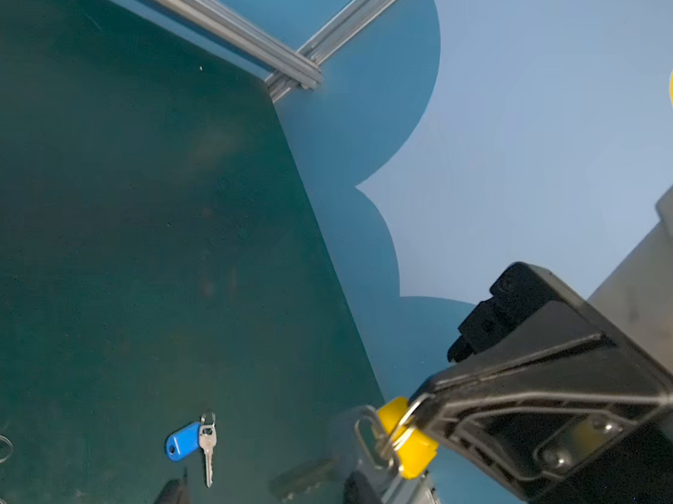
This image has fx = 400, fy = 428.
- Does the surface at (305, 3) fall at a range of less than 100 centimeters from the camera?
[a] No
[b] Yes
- [b] Yes
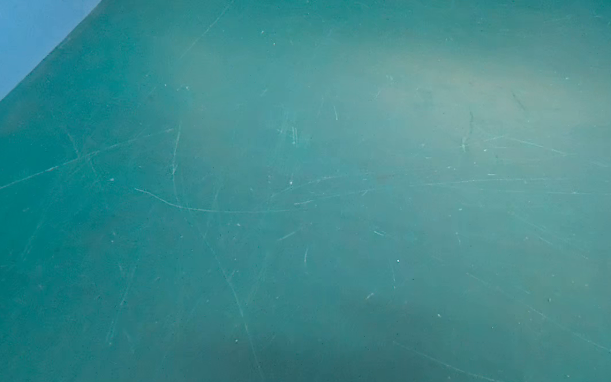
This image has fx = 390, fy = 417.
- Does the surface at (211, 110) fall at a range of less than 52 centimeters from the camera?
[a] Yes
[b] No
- [a] Yes
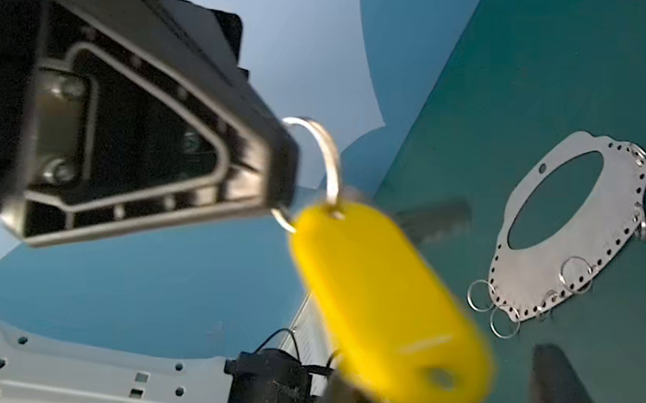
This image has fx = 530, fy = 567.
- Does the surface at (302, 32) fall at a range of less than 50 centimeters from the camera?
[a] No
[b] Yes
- [a] No
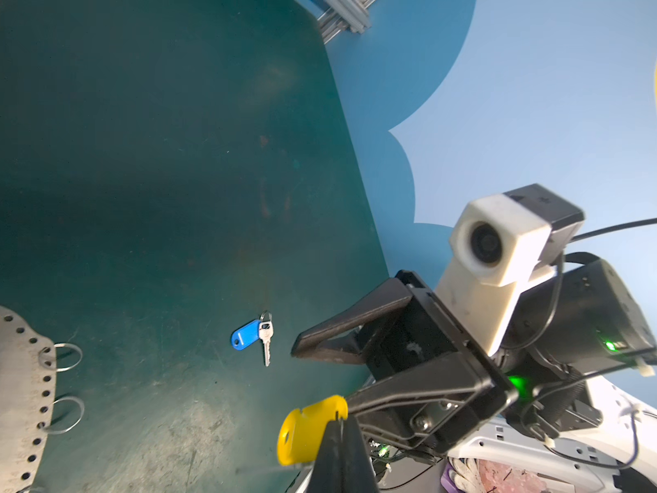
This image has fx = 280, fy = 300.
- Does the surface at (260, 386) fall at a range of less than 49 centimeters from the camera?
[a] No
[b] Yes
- [b] Yes
